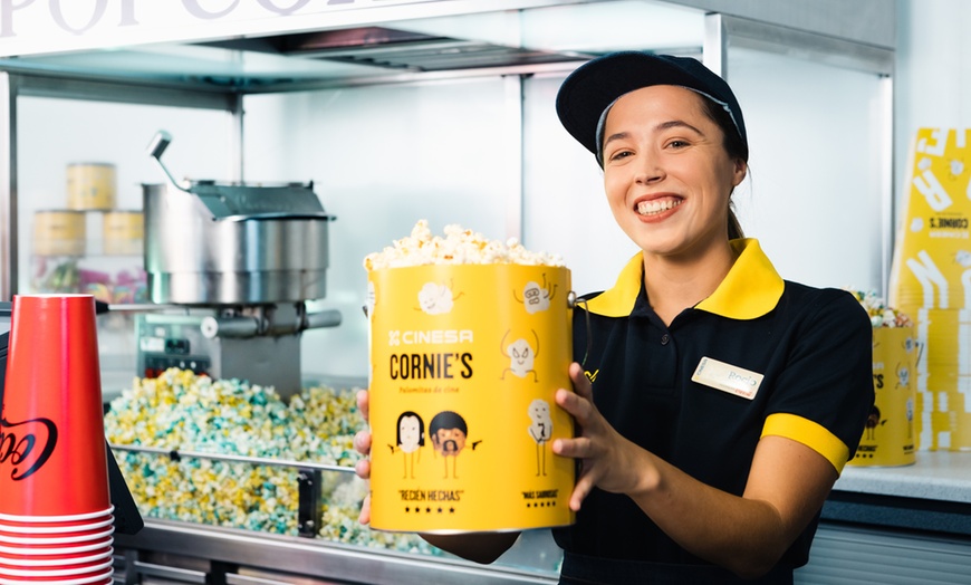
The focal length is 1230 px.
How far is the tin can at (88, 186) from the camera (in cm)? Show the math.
Endpoints: (66, 186), (116, 186)
Actual span ≈ 12.6 cm
Span in the image = 116 - 66 = 50 px
Depth = focal length × actual span / span in the image = 1230 × 12.6 / 50 = 310.0 cm
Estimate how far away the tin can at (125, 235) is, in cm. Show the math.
Endpoints: (123, 210), (123, 255)
Actual span ≈ 11.3 cm
Span in the image = 255 - 210 = 45 px
Depth = focal length × actual span / span in the image = 1230 × 11.3 / 45 = 308.9 cm
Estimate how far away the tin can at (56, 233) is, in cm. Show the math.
Endpoints: (33, 233), (85, 233)
Actual span ≈ 12.8 cm
Span in the image = 85 - 33 = 52 px
Depth = focal length × actual span / span in the image = 1230 × 12.8 / 52 = 302.8 cm
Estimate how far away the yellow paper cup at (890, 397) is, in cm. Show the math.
Endpoints: (884, 326), (882, 466)
Actual span ≈ 23.2 cm
Span in the image = √((884 - 882)² + (466 - 326)²) = 140 px
Depth = focal length × actual span / span in the image = 1230 × 23.2 / 140 = 203.8 cm
